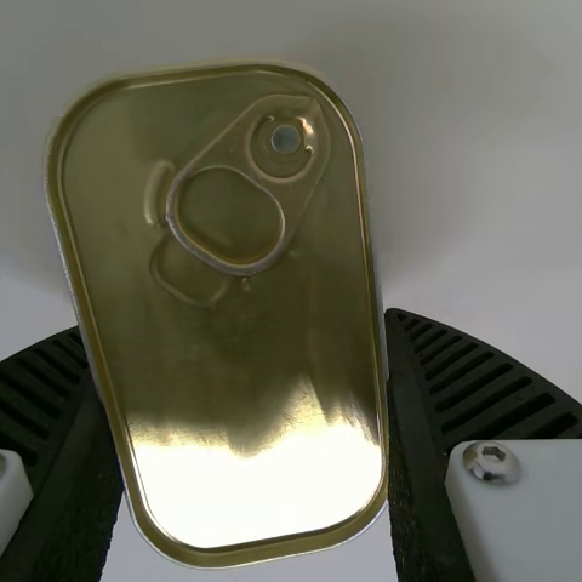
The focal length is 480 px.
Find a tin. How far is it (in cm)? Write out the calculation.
Position in the image: (205, 187)
Opposite edges: (83, 335), (376, 290)
Span in the image = sqrt((376 - 83)**2 + (335 - 290)**2) = 296 px
True span ~ 5.3 cm
Depth = focal length * true span / span in the image = 480 * 5.3 / 296 = 8.6 cm
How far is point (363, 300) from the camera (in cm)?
8.9
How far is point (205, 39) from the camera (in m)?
0.130
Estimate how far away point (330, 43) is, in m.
0.135
